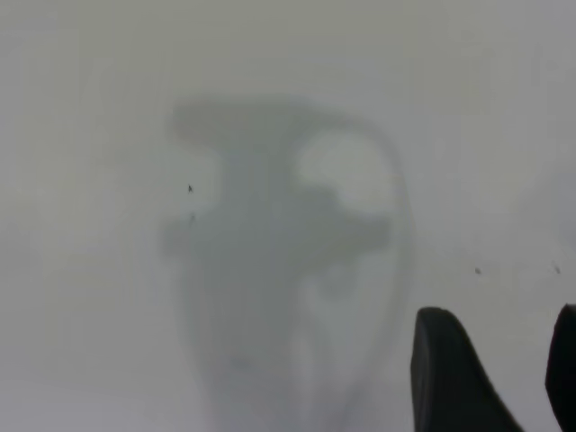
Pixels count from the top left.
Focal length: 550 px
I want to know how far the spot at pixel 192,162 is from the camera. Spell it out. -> fifteen inches
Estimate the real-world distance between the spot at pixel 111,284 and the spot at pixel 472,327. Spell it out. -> eleven inches
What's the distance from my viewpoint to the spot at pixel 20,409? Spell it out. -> sixteen inches
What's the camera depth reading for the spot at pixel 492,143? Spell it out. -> fifteen inches
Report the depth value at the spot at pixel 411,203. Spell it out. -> sixteen inches
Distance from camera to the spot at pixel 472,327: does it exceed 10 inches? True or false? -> true
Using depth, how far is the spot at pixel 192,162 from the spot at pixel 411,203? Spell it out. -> six inches
